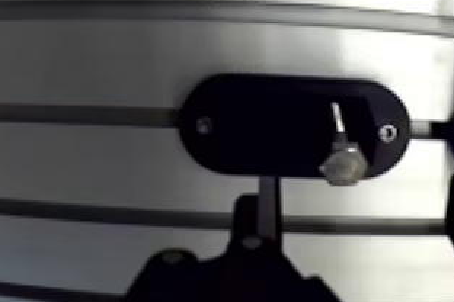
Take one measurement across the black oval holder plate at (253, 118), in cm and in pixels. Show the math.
Real size ≈ 10.3 cm
Edge pixels: (178, 122), (409, 131)
Apparent size = sqrt((409 - 178)^2 + (131 - 122)^2) = 231 px
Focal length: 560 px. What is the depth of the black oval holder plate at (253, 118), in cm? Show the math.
Depth = focal length * real size / apparent size = 560 * 10.3 / 231 = 25.0 cm
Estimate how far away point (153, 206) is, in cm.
26.5
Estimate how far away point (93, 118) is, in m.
0.259
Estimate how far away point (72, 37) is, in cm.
24.4
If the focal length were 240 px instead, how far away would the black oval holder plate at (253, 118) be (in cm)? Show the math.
Depth = focal length * real size / apparent size = 240 * 10.3 / 231 = 10.7 cm
